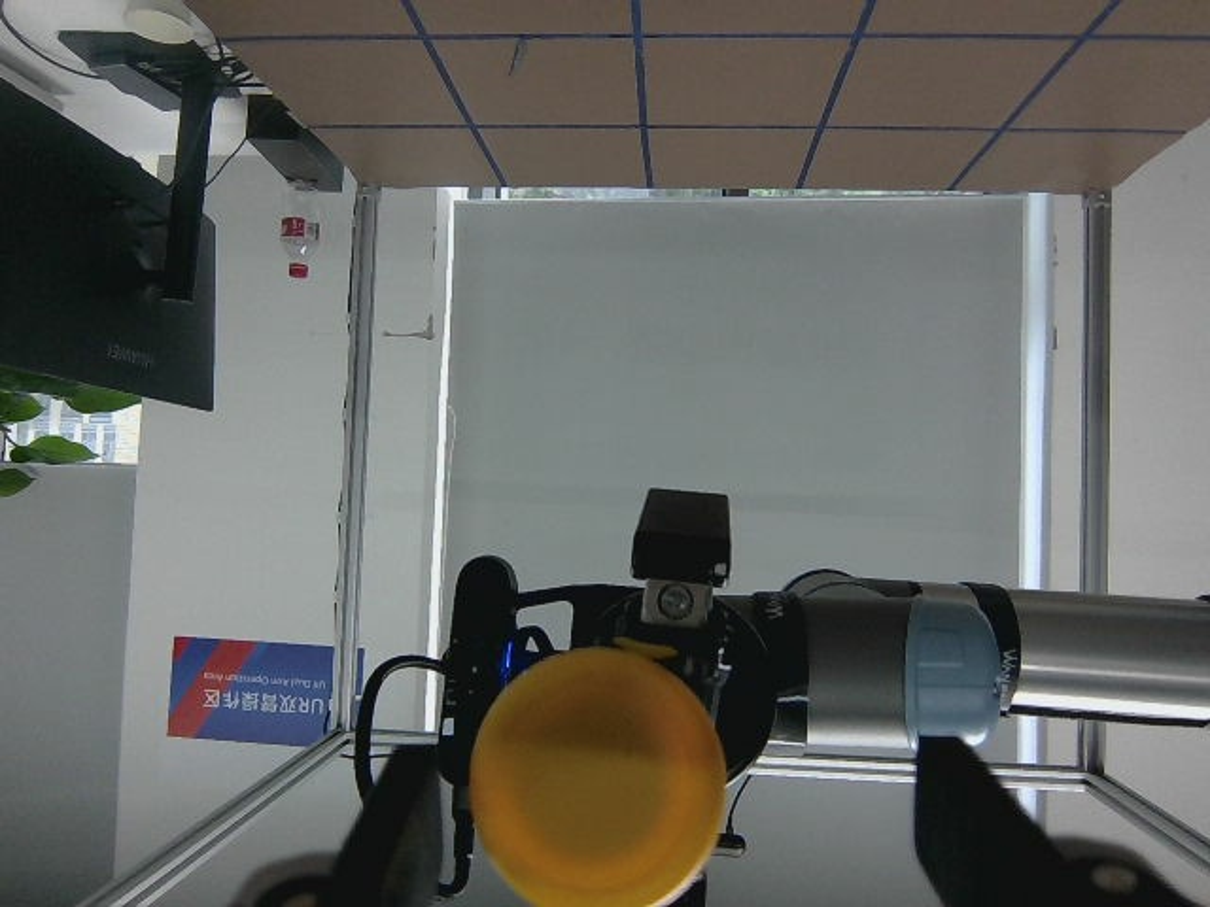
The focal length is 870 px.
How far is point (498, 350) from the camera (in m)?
2.457
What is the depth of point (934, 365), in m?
2.339
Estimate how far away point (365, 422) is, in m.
1.400
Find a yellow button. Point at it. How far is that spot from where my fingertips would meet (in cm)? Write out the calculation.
Where the fingertips would meet: at (675, 776), depth ~ 16.0 cm
Yellow button: at (598, 773), depth ~ 19.2 cm
Ahead = object depth - fingertip depth = 19.2 - 16.0 = 3.2 cm
Right of the fingertips ~ -1.5 cm
Down from the fingertips ~ 1.1 cm
Distance = sqrt(ahead**2 + right**2 + down**2) = sqrt(3.2**2 + (-1.5)**2 + 1.1**2) = 3.7 cm
